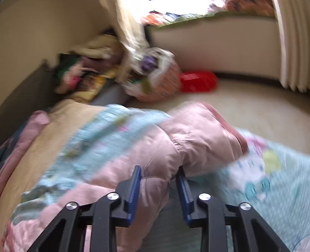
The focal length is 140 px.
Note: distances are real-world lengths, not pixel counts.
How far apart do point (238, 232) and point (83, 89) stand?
1434 millimetres

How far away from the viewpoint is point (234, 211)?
0.064 m

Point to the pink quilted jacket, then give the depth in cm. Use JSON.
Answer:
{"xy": [182, 143], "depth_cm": 12.6}

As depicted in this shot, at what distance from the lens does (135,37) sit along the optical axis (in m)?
1.246

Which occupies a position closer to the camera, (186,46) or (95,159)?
(95,159)

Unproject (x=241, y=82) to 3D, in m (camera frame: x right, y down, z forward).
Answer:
(0.778, -0.412, 1.041)

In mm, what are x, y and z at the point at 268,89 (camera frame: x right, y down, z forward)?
(941, -328, 846)

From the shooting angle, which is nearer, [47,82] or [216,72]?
[216,72]

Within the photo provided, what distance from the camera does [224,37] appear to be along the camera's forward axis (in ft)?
2.953

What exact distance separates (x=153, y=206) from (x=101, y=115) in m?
0.379

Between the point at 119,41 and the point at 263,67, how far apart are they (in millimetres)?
1445

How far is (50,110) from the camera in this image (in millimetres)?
1172

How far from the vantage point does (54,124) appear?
69.2 centimetres

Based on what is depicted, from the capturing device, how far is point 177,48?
1.250 metres

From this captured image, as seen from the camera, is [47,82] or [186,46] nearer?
[186,46]

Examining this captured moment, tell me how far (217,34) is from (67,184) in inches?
53.23

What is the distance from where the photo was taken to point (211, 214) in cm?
6.0

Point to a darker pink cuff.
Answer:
(240, 140)

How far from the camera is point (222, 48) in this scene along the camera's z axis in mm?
974
